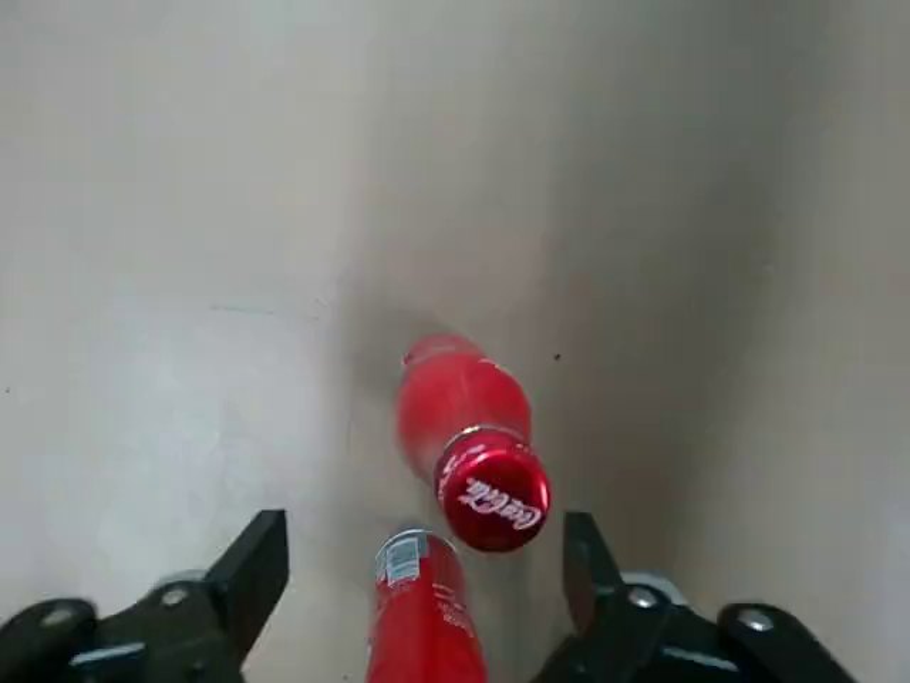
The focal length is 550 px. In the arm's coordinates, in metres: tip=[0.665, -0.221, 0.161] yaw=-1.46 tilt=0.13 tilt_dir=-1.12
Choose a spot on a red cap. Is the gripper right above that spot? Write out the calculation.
Red cap: at (491, 480)
Going straight down, the gripper lands at: (412, 415)
Error right in the image: about 0.014 m
Error up in the image: about 0.020 m, ignoring height (the point only appears below the landing spot because of the viewpoint)
Image right, in the arm's axes = (cos(yaw), sin(yaw)) = (cos(-1.46), sin(-1.46)) = (0.111, -0.994)
Image up, in the arm's axes = (-sin(yaw), cos(yaw)) = (0.994, 0.111)
Move = error right * image right + error up * image up = 0.014 * (0.111, -0.994) + 0.020 * (0.994, 0.111) = (0.021, -0.012) m
New position = tip + move = (0.665, -0.221) + (0.021, -0.012) = (0.686, -0.233) m
Distance to move = sqrt(0.021^2 + (-0.012)^2) = 0.024 m
Lined up (within 0.02 m)? 0.024 >= 0.02, so no
